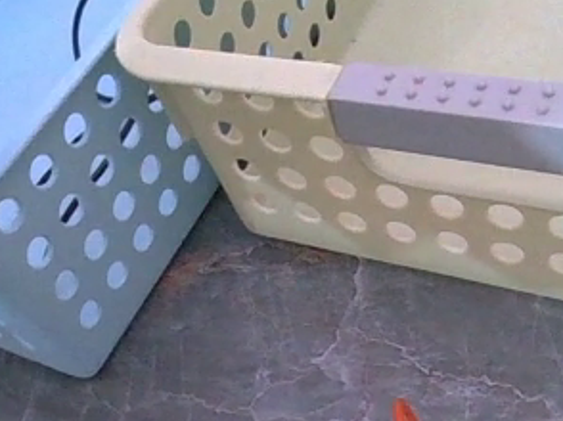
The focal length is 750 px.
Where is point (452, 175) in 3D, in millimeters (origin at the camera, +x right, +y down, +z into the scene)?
(39, -8, 172)

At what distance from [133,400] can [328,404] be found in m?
0.06

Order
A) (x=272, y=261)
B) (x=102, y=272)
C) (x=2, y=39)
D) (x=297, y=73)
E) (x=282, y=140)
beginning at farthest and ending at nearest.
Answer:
(x=2, y=39) > (x=272, y=261) > (x=102, y=272) > (x=282, y=140) > (x=297, y=73)

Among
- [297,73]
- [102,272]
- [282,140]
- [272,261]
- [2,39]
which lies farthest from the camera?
[2,39]

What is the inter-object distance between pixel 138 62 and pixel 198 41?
0.118 ft

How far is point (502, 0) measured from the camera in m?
0.29

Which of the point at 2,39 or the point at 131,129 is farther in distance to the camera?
the point at 2,39

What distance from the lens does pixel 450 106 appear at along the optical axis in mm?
145

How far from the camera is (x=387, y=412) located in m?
0.20

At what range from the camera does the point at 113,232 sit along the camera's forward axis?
22.0cm

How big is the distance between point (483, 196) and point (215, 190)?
12.0 cm

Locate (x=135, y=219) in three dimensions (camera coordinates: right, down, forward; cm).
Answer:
(-4.4, 0.3, 22.7)

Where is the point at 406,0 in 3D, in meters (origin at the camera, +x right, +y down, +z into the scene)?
(0.049, -0.081, 0.303)

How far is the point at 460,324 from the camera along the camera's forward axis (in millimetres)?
210

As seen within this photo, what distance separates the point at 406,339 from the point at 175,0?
0.11m

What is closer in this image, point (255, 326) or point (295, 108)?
point (295, 108)

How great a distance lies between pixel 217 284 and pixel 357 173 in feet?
0.24

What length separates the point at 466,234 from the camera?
19.3 cm

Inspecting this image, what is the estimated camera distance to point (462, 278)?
0.21 metres

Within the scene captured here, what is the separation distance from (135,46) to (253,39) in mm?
60

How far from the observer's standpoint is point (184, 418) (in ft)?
0.71

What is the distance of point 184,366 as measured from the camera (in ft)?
0.74
